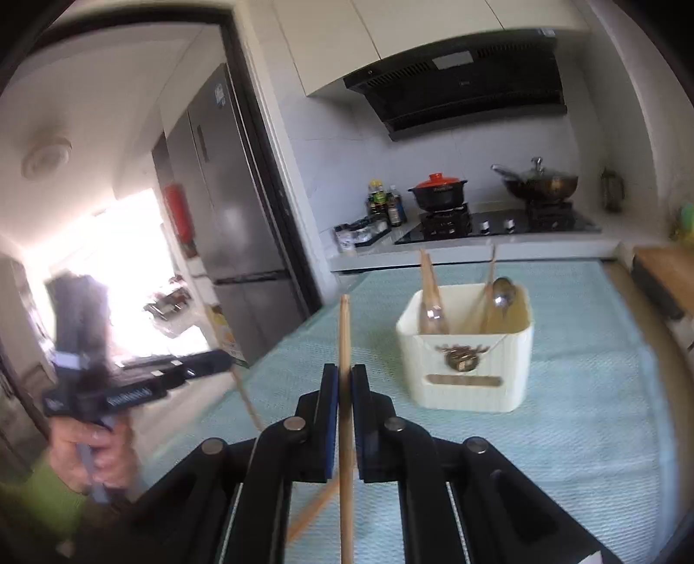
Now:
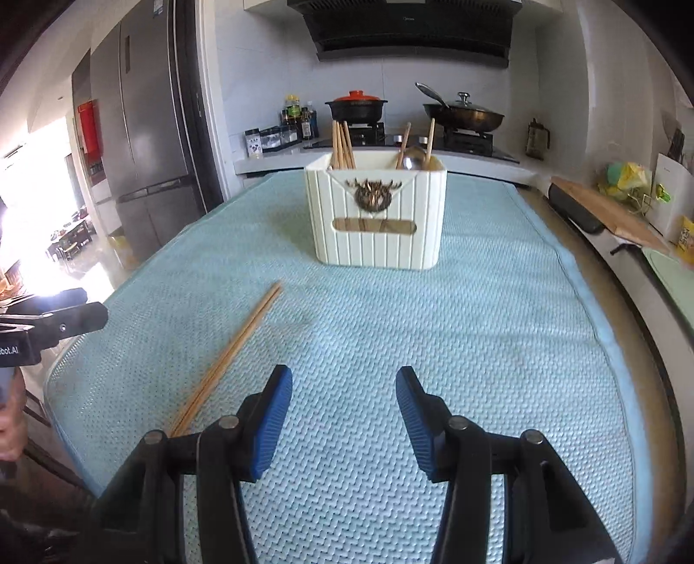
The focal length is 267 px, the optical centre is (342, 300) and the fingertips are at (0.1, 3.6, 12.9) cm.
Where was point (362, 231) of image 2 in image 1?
[452, 384]
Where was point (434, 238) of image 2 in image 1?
[520, 386]
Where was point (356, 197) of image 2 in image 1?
[447, 358]
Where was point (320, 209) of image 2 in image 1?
[414, 365]
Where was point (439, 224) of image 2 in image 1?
[525, 373]
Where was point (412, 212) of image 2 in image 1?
[500, 369]
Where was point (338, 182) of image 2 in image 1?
[430, 346]
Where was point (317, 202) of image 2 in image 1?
[411, 360]
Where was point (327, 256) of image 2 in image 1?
[421, 401]
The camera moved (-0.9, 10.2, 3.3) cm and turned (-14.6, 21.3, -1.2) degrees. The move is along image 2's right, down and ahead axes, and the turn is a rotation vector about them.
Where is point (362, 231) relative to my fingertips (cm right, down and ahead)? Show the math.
Match in image 1: (452, 384)
Lens distortion: too large to triangulate
Estimated depth ≈ 30.1 cm
Right of the camera ≈ 2.2 cm
Down from the camera ≈ -8.0 cm
Offset = (right, down, depth) - fingertips = (2.2, -8.0, 30.1) - (0.1, 3.6, 12.9) = (2.1, -11.6, 17.2) cm
Between the fingers? no
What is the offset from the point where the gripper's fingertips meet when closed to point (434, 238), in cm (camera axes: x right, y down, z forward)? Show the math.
Match in image 1: (520, 386)
Lens distortion: too large to triangulate
Estimated depth ≈ 29.4 cm
Right of the camera ≈ 10.7 cm
Down from the camera ≈ -7.3 cm
Offset = (right, down, depth) - fingertips = (10.7, -7.3, 29.4) - (0.1, 3.6, 12.9) = (10.6, -10.9, 16.5) cm
Between the fingers? no
